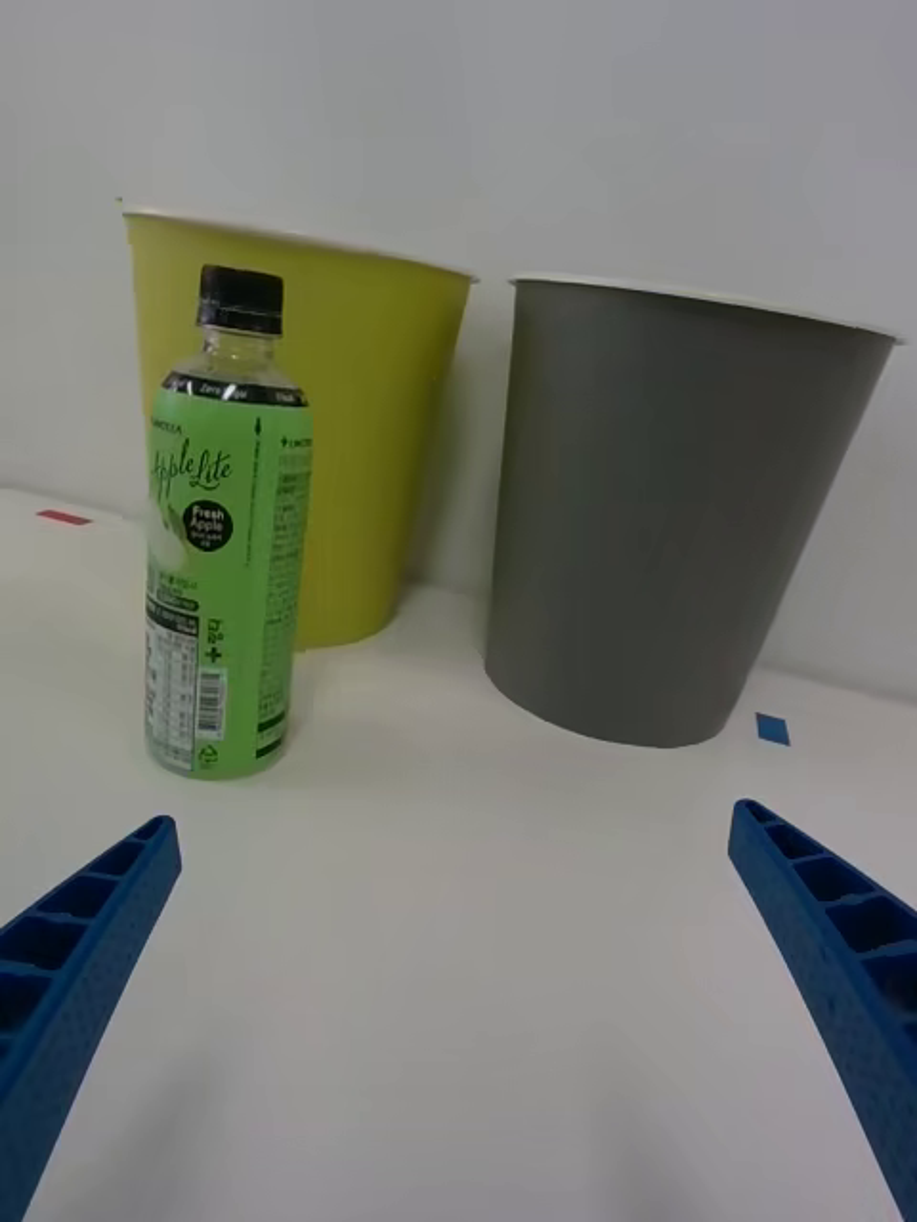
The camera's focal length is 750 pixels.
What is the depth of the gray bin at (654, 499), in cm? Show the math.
Real size ≈ 22.6 cm
Edge pixels: (641, 742), (707, 299)
Apparent size = √((707 − 641)² + (742 − 299)²) = 448 px
Depth = focal length × real size / apparent size = 750 × 22.6 / 448 = 37.8 cm
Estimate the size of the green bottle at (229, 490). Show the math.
Real size ≈ 20.1 cm
Edge pixels: (226, 776), (232, 270)
Apparent size = √((232 − 226)² + (776 − 270)²) = 506 px
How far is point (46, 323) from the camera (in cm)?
60.5
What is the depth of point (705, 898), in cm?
30.4
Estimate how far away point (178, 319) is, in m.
0.385
